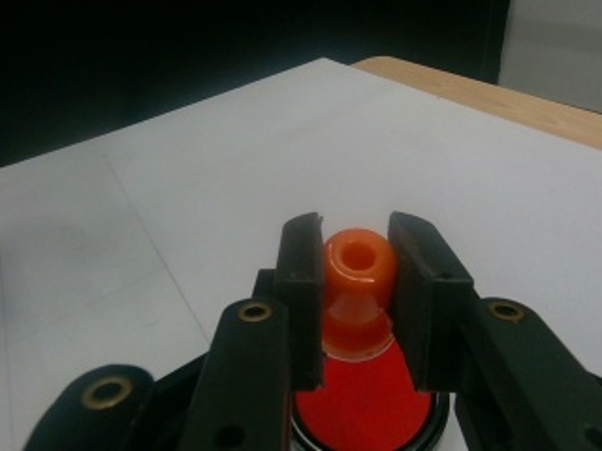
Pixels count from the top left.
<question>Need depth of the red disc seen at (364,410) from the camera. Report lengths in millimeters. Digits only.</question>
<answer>160</answer>
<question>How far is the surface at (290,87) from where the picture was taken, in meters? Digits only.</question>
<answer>0.467</answer>
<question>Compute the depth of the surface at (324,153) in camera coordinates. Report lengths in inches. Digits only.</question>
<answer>13.6</answer>
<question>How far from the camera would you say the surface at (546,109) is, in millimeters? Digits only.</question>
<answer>389</answer>
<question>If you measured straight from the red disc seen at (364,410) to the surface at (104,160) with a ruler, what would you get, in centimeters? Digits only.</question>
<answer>33.8</answer>
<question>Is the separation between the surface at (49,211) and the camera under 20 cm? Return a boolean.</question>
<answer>false</answer>
